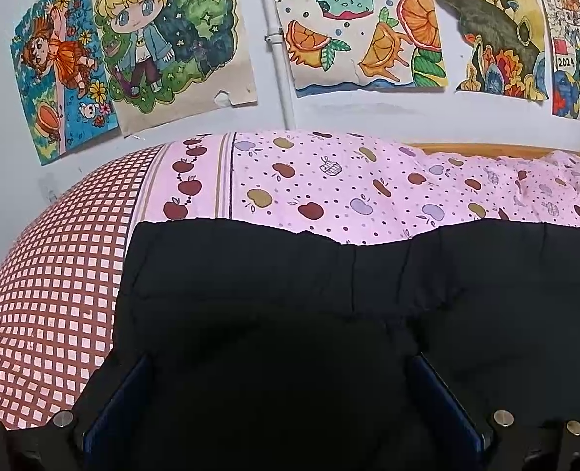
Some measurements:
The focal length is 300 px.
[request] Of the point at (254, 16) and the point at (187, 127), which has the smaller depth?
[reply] point at (254, 16)
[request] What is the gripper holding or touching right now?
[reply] Possibly the black fabric; it's hard to tell
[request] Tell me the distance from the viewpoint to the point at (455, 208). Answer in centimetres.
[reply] 23.1
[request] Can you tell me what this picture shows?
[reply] A large piece of black fabric fills the foreground in front of pink spotted and checked fabric, with colourful cartoon and fruit drawings on a pale wall behind.
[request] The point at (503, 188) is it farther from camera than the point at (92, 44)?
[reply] no
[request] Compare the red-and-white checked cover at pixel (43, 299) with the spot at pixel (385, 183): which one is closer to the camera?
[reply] red-and-white checked cover
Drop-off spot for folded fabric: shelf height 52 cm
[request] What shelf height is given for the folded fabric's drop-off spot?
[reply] 52 cm
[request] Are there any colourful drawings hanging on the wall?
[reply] Yes, several colourful drawings are up on the wall.
